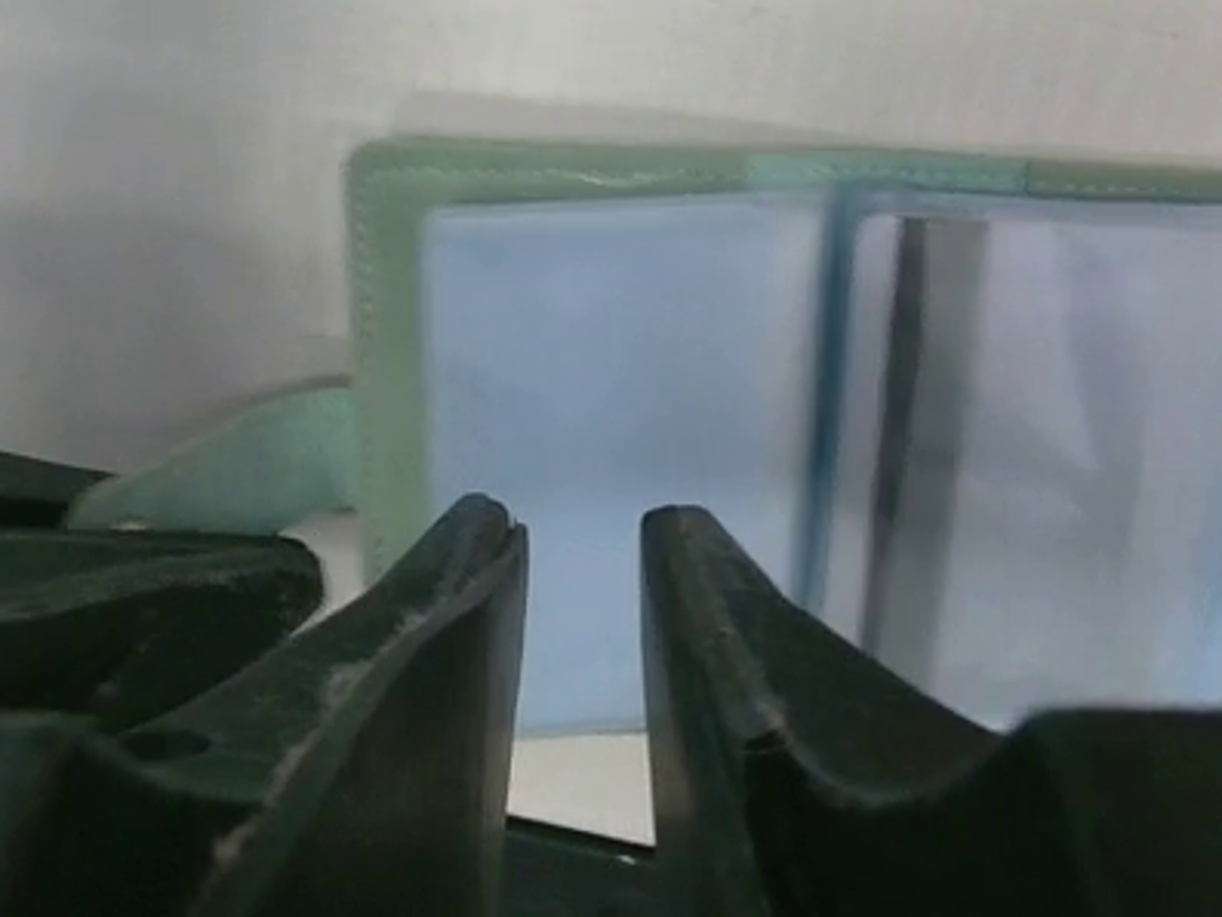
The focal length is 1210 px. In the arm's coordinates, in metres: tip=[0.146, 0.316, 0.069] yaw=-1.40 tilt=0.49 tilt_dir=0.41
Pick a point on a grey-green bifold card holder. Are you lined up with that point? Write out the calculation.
Grey-green bifold card holder: pixel (1029, 416)
Spot straight below the gripper: (622, 385)
Gap right in the picture ≈ 0.063 m
Gap up in the picture ≈ -0.003 m
Picture right, in the arm's axes = (cos(yaw), sin(yaw)) = (cos(-1.40), sin(-1.40)) = (0.170, -0.985)
Picture up, in the arm's axes = (-sin(yaw), cos(yaw)) = (0.985, 0.170)
Move = gap right × picture right + gap up × picture up = 0.063 × (0.170, -0.985) + (-0.003) × (0.985, 0.170) = (0.008, -0.063) m
Goal = tip + move = (0.146, 0.316) + (0.008, -0.063) = (0.154, 0.253) m
Distance to move = √(0.008² + (-0.063)²) = 0.064 m
Lined up (within 0.02 m)? 0.064 ≥ 0.02, so no
